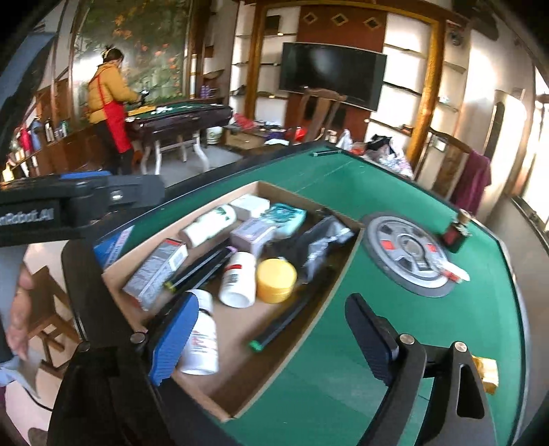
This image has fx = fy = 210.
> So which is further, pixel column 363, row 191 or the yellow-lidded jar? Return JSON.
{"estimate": "pixel column 363, row 191"}
